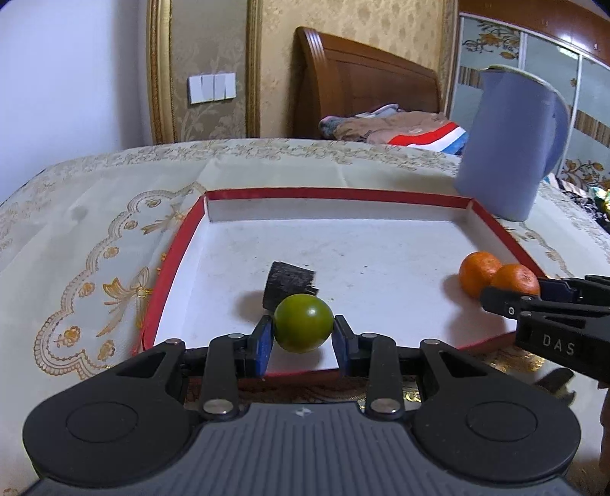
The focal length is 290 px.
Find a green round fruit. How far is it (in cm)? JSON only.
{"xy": [304, 319], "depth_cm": 13.7}
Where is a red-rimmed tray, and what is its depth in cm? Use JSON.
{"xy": [386, 253], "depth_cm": 26.0}
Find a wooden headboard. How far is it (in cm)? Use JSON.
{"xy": [348, 78], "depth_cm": 114.7}
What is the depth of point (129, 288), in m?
0.21
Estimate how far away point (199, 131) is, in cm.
81.8
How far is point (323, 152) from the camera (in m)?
0.50
